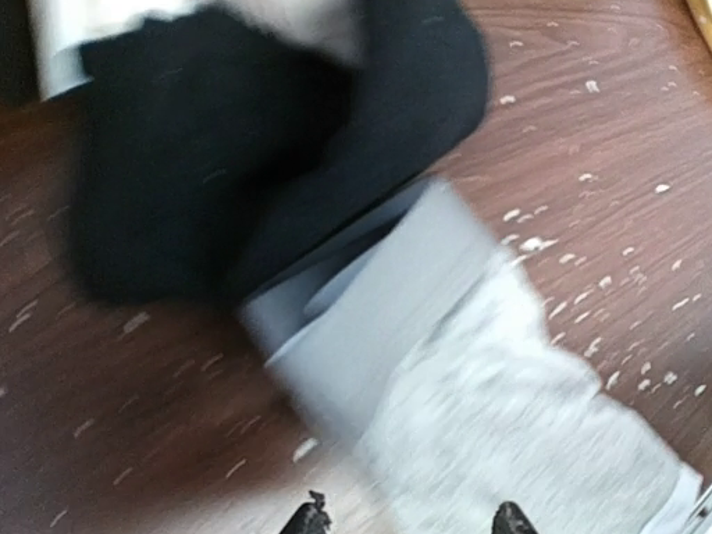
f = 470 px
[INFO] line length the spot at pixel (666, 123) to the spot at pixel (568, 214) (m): 0.11
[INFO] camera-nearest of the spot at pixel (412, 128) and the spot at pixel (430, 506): spot at pixel (412, 128)
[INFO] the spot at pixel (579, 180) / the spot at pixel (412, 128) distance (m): 0.11
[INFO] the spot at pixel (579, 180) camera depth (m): 0.20
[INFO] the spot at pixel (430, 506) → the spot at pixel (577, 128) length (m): 0.18
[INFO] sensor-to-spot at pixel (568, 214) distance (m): 0.19
